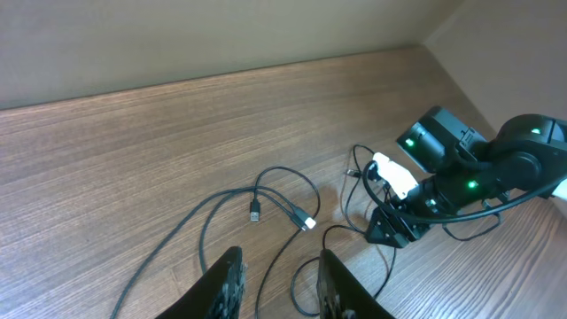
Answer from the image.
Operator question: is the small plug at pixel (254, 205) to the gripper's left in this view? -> yes
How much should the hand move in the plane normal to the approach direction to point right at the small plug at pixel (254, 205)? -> left by 0.045 m and down by 0.186 m
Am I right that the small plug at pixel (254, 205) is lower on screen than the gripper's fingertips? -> no
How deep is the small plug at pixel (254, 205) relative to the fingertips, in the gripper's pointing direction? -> 0.299 m
